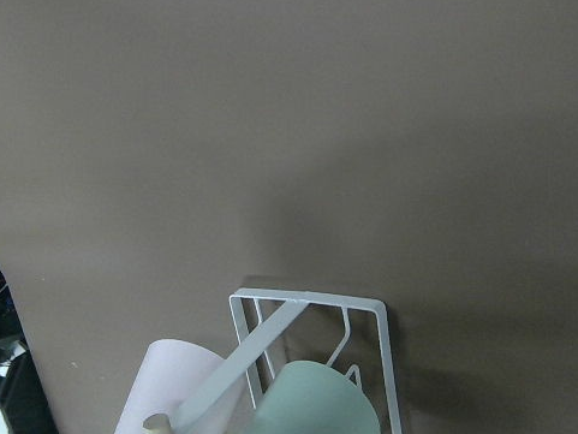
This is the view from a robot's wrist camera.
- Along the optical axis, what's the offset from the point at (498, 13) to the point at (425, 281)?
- ~68 millimeters
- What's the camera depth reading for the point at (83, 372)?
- ~594 millimeters
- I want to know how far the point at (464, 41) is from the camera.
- ~329 millimeters
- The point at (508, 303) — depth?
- ~360 millimeters
